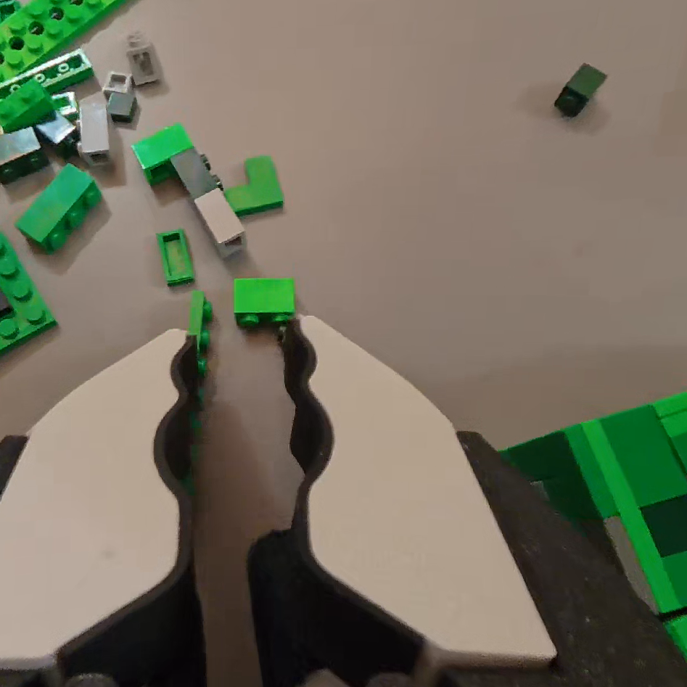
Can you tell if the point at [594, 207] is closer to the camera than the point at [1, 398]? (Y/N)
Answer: N
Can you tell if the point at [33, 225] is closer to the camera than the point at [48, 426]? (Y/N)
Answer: N
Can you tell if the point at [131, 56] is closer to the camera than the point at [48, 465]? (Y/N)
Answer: N
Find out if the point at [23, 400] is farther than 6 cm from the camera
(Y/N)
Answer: Y
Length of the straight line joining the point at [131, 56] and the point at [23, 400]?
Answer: 10.8 cm
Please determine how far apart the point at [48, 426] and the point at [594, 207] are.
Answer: 15.9 cm
